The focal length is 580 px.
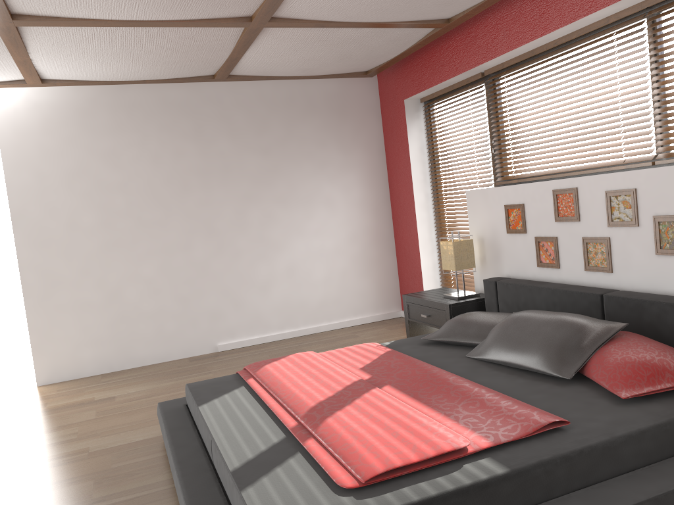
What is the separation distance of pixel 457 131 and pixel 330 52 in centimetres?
133

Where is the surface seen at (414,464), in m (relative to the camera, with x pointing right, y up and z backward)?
(0.25, -0.68, -1.87)

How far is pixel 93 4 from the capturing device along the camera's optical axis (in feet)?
9.72

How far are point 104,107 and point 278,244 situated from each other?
75.3 inches

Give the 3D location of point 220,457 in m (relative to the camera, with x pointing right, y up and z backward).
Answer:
(-0.44, -0.77, -2.19)

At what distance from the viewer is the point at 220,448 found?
2250mm

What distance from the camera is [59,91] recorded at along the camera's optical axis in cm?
481

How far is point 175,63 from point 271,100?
141cm

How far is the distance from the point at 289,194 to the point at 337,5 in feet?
7.79

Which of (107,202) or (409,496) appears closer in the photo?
(409,496)

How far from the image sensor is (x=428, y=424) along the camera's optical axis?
213cm

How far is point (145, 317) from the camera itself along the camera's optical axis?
5.10 metres

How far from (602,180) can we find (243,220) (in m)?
3.17

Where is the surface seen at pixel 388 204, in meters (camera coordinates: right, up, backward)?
(0.52, 0.48, -5.91)

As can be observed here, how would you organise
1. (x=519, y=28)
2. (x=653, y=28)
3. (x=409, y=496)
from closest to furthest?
(x=409, y=496) < (x=653, y=28) < (x=519, y=28)

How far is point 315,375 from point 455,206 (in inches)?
106

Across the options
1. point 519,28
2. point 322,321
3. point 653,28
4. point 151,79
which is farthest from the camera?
point 322,321

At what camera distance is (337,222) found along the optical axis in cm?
572

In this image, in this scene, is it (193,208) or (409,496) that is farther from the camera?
(193,208)

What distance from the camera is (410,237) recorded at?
563 centimetres

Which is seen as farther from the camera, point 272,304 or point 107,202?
point 272,304

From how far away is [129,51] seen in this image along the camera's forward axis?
3754 millimetres

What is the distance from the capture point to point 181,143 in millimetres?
5167
